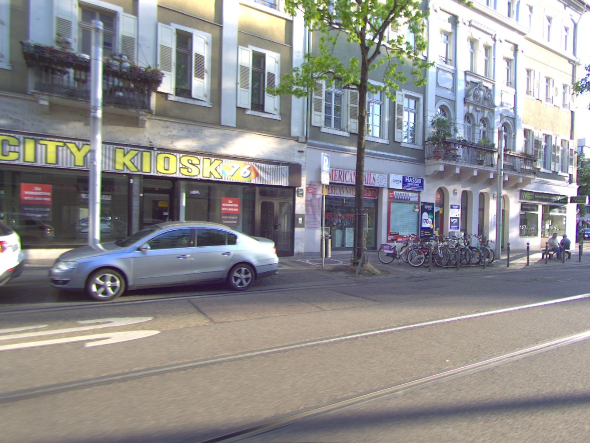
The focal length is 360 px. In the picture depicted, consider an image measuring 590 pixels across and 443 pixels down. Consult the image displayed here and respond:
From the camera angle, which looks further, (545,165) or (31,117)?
(545,165)

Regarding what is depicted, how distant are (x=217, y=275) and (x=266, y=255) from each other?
1.24m

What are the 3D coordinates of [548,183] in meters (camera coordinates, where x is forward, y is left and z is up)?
(24.48, -17.60, 2.51)

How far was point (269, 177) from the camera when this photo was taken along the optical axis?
1381cm

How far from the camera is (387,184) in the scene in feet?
56.1

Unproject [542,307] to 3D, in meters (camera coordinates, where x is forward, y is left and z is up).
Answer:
(6.46, -4.54, -1.52)

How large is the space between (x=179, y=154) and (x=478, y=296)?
383 inches

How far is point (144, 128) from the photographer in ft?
39.0

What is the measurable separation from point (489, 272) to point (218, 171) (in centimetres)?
963

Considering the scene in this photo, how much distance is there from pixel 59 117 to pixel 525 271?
50.0ft

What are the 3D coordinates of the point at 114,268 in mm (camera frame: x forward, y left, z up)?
(7296, 3538, -896)

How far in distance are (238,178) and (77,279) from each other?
708 cm

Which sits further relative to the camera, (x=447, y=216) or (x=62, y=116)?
(x=447, y=216)

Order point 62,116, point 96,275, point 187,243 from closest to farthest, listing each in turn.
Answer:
point 96,275 → point 187,243 → point 62,116

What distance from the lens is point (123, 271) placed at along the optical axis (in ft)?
23.7

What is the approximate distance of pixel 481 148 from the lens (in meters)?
19.3

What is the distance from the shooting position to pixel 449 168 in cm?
1832

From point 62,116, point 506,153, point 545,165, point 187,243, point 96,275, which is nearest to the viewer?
point 96,275

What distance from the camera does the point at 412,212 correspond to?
59.4ft

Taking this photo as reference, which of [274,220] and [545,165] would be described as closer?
[274,220]

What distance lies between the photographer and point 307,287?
8.60 meters

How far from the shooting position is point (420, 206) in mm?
18380

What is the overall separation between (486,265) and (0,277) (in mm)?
14126
